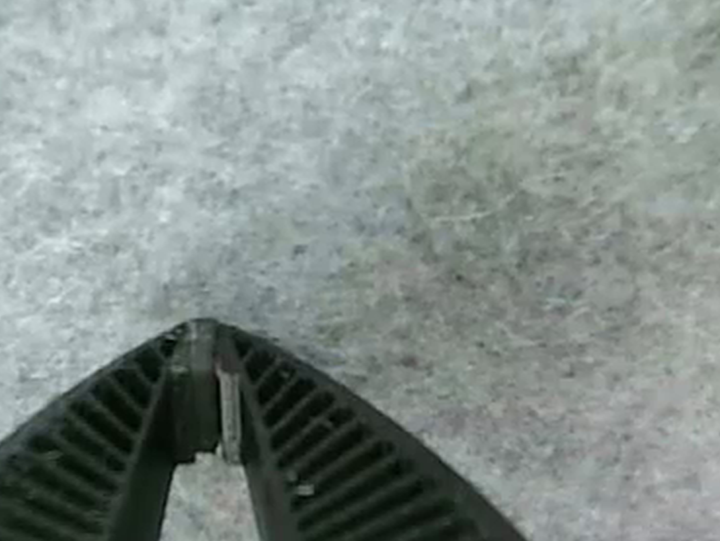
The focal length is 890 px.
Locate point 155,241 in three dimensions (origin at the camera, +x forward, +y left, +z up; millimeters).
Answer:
(109, 26, 4)

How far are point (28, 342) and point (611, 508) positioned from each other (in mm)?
85

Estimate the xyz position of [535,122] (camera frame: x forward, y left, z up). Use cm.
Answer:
(10.7, -2.1, 1.8)

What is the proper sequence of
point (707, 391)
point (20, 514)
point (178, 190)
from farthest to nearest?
1. point (707, 391)
2. point (178, 190)
3. point (20, 514)

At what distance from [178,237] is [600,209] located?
0.052 meters

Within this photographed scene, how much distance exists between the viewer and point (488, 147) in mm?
108

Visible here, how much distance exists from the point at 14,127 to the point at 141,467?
0.042 metres

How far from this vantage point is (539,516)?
0.136 metres

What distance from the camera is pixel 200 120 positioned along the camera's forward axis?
103 millimetres

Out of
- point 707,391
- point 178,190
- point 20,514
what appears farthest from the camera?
point 707,391

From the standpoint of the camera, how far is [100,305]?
0.113m

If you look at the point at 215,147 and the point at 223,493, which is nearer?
the point at 215,147

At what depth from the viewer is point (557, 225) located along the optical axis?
0.374ft

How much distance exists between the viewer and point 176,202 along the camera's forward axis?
0.107m

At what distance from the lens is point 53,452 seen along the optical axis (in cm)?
9.4

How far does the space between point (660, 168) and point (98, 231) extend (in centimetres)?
6.9

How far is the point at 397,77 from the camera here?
103 mm

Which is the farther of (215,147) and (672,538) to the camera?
(672,538)

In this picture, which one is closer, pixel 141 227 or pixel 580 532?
pixel 141 227

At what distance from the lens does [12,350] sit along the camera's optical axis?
11.5 cm

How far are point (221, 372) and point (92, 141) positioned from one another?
3.2 centimetres

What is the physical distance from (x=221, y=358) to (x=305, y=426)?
0.051 feet

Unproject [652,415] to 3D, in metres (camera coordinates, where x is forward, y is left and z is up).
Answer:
(0.129, -0.039, -0.019)
